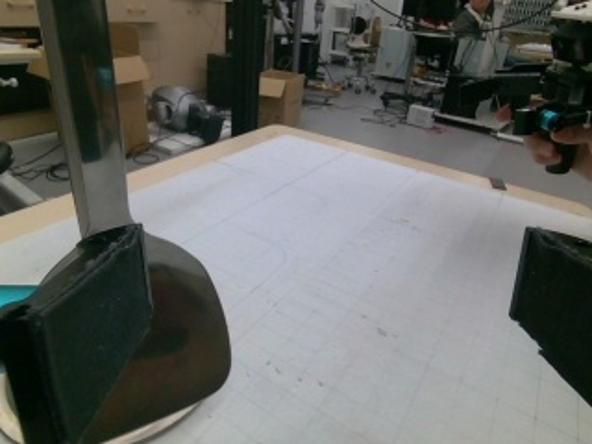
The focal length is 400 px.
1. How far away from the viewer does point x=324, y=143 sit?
780mm.
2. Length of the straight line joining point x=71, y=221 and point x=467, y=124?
3705mm.
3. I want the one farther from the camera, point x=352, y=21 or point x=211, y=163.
Point x=352, y=21.
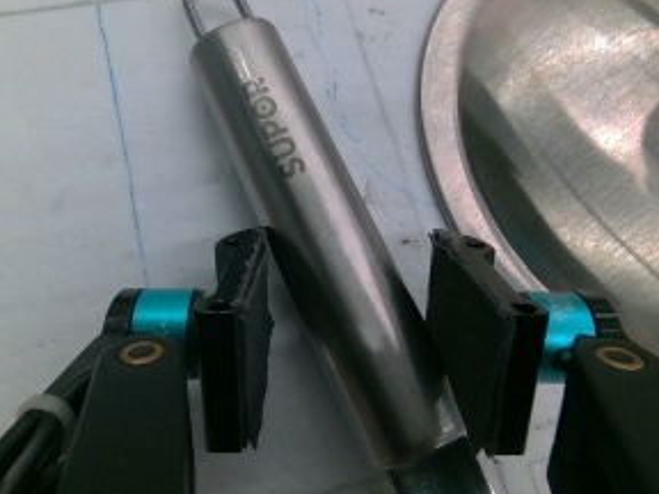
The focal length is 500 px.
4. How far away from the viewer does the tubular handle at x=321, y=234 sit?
89mm.
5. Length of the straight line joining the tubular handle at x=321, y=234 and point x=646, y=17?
121mm.
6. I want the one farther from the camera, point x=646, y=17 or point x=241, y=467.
Point x=646, y=17.
